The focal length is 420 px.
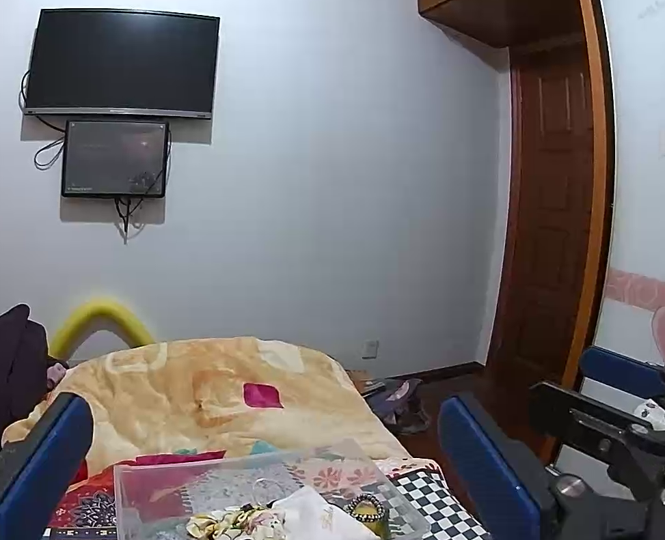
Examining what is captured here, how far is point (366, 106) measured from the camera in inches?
74.18

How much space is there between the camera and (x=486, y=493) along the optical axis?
0.09 metres

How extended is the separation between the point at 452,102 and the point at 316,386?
1.82 m

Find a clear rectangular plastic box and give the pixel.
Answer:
(266, 539)

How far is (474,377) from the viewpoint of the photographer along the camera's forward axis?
2.50 m

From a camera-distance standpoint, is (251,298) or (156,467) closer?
(156,467)

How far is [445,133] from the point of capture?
2.15 m

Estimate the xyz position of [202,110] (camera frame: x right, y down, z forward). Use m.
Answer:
(-0.479, -0.616, 1.469)

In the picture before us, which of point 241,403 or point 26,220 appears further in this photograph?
point 26,220

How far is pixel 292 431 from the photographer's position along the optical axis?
76.2cm

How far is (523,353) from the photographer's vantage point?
2237 millimetres

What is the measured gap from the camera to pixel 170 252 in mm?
1574

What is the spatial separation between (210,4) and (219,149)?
652 mm

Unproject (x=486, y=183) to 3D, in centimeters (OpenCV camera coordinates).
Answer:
(93.3, -50.7, 236.2)

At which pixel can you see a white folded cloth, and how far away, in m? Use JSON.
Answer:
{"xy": [314, 523], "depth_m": 0.300}

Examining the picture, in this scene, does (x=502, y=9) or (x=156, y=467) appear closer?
(x=156, y=467)

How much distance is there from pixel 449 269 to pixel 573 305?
2.415 ft

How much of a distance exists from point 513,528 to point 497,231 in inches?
101.32

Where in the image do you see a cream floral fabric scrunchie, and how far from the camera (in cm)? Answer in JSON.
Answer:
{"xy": [229, 528], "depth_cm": 28.3}

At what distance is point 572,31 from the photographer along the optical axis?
173.9cm
